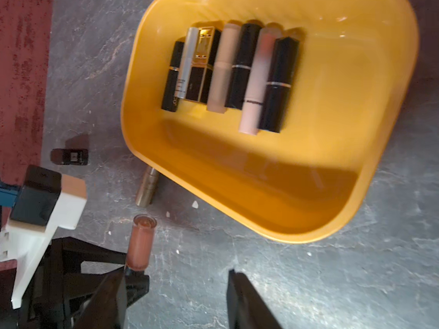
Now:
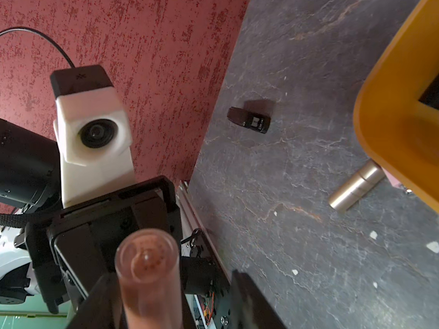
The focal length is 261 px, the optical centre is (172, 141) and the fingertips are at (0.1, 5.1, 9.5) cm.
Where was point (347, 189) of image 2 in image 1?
[143, 187]
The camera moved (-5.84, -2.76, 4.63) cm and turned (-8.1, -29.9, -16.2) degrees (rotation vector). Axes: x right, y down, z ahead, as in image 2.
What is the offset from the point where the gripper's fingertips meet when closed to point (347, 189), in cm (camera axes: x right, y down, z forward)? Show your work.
Same point in image 1: (143, 187)
Lens distortion: small
Without the rotation = (143, 187) rotated by (8.1, 29.9, 16.2) degrees = (276, 161)
Disparity in x = 276 − 347 = -71 px
Pixels from centre = 276 − 172 = 104 px
Depth = (focal length × move right − pixels from centre × move ahead) ÷ disparity = (261 × (-5.84) − 104 × 4.63) ÷ (-71) = (-1524.24 − 481.52) ÷ (-71) = -2005.76 ÷ (-71) = 28.3 cm
Right of the camera ≈ 19.2 cm
Down from the camera ≈ 4.9 cm
From the fingertips = (right, down, depth) − fingertips = (19.2, 4.9, 28.3) − (0.1, 5.1, 9.5) = (19.1, -0.2, 18.8) cm
Between the fingers? no
